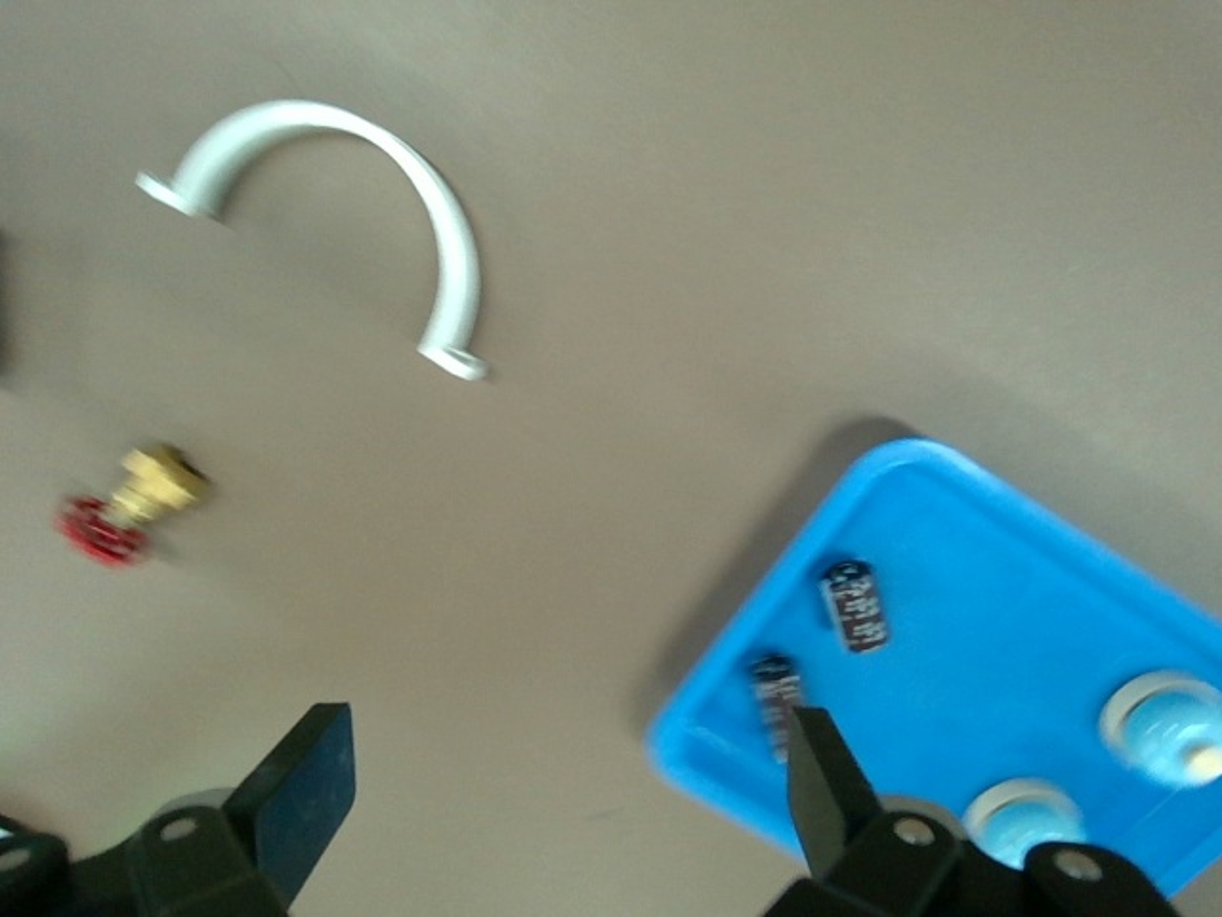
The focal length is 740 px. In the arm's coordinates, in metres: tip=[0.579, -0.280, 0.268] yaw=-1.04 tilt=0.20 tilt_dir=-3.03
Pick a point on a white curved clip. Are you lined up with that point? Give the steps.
White curved clip: at (239, 138)
Spot straight below the gripper: (636, 447)
Offset right in the picture ≈ -0.201 m
Offset up in the picture ≈ 0.171 m
Picture right, in the arm's axes = (cos(yaw), sin(yaw)) = (cos(-1.04), sin(-1.04)) = (0.506, -0.862)
Picture up, in the arm's axes = (-sin(yaw), cos(yaw)) = (0.862, 0.506)
Move = offset right × picture right + offset up × picture up = -0.201 × (0.506, -0.862) + 0.171 × (0.862, 0.506) = (0.046, 0.260) m
Goal = tip + move = (0.579, -0.280) + (0.046, 0.260) = (0.625, -0.020) m
Distance to move = √(0.046² + 0.260²) = 0.264 m
Lined up (within 0.02 m)? 0.264 ≥ 0.02, so no
